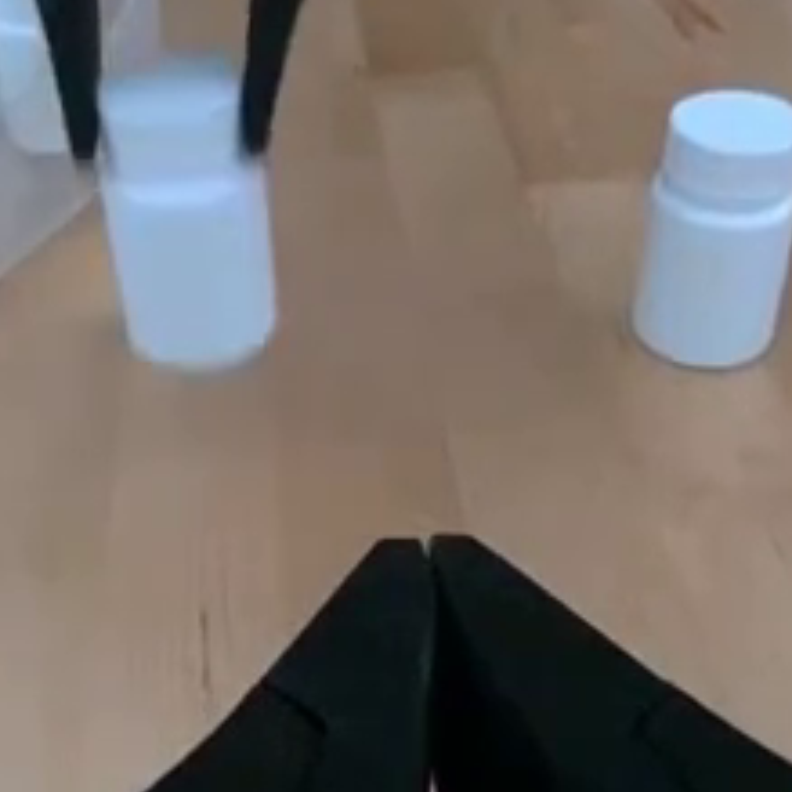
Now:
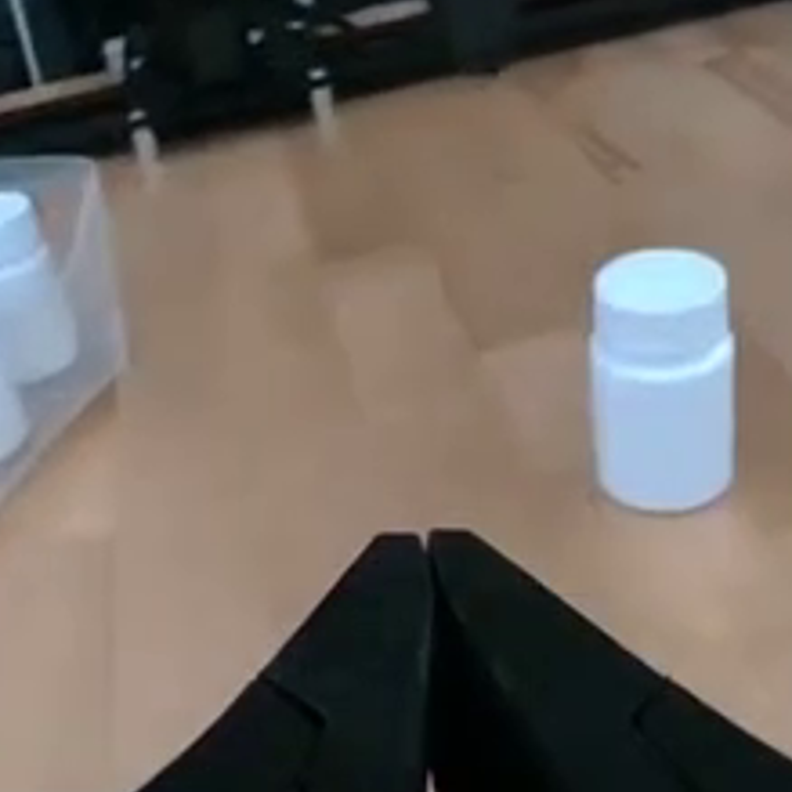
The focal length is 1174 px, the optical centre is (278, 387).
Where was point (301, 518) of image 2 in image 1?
[323, 323]
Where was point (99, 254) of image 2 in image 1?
[146, 27]
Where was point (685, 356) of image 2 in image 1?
[751, 204]
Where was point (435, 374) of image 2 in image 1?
[478, 202]
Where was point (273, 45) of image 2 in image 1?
out of view
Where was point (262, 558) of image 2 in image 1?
[277, 356]
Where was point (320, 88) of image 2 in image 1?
out of view
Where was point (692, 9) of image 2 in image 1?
out of view
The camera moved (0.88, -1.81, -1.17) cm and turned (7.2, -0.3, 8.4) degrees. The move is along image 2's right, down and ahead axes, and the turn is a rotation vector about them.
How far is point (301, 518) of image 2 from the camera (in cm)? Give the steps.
In image 1: (323, 323)
Lens distortion: small
With the camera's turn undone = (323, 323) rotated by (-7.2, 0.3, -8.4) degrees = (330, 464)
Shift in y = 464 − 518 = -54 px
Pixels from centre = 464 − 387 = 77 px
Depth = (focal length × move down − pixels from centre × move ahead) ÷ shift = (1174 × (-1.81) − 77 × (-1.17)) ÷ (-54) = (-2124.94 − (-90.09)) ÷ (-54) = -2034.85 ÷ (-54) = 37.7 cm
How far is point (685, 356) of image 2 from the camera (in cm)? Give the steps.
In image 1: (751, 204)
Lens distortion: small
With the camera's turn undone = (751, 204) rotated by (-7.2, 0.3, -8.4) degrees = (730, 286)
Shift in y = 286 − 356 = -70 px
Pixels from centre = 286 − 387 = -101 px
Depth = (focal length × move down − pixels from centre × move ahead) ÷ shift = (1174 × (-1.81) − (-101) × (-1.17)) ÷ (-70) = (-2124.94 − 118.17) ÷ (-70) = -2243.11 ÷ (-70) = 32.0 cm
